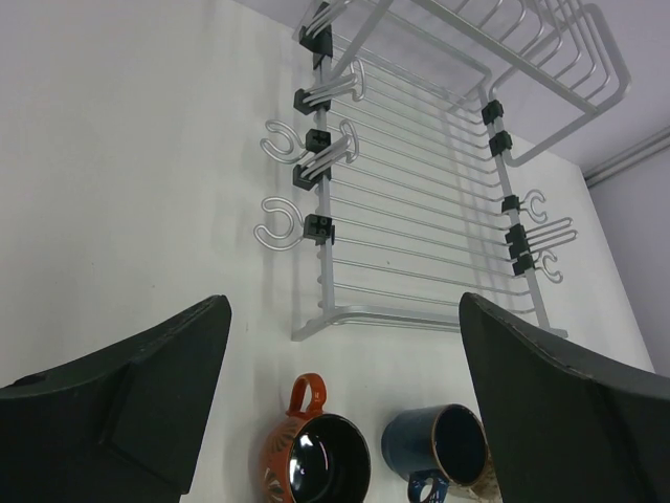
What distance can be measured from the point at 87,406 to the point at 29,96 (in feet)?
1.272

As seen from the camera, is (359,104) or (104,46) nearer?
(104,46)

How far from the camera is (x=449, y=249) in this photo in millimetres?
554

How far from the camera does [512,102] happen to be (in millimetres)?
717

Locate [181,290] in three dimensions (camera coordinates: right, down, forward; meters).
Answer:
(-0.135, 0.033, 0.348)

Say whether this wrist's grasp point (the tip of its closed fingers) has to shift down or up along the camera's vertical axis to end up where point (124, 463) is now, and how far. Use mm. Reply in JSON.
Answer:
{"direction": "down", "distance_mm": 23}

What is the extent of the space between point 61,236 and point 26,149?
0.263 feet

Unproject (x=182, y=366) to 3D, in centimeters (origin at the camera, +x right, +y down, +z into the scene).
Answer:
(-4.2, 3.0, 10.8)

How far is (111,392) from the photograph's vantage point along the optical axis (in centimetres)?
7.6

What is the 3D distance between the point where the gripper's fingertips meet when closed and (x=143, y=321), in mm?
237

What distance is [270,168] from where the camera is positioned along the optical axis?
0.449m

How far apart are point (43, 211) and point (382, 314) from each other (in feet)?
0.917

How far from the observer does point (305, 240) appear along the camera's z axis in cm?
43.6

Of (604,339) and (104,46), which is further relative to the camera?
(604,339)

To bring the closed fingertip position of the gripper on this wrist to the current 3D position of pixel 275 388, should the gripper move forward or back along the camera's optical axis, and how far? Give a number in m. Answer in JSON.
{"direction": "forward", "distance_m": 0.208}

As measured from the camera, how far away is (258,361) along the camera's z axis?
1.175 feet

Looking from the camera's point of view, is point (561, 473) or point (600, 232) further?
point (600, 232)

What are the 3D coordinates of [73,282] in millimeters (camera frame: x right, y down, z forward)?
(-203, 23, 308)

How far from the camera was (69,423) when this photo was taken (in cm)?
6.4

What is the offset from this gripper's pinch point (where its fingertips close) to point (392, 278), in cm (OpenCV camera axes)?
(5.9, 1.1, 32.9)

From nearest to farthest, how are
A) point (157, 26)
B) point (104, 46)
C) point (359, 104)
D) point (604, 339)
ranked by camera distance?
point (104, 46) → point (157, 26) → point (359, 104) → point (604, 339)

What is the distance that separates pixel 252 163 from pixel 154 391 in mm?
372

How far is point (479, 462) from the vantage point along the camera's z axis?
1.128 ft

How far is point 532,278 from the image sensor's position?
0.507 meters

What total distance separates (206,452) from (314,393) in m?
0.093

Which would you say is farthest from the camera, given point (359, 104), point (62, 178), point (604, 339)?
point (604, 339)

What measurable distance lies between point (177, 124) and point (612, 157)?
897 mm
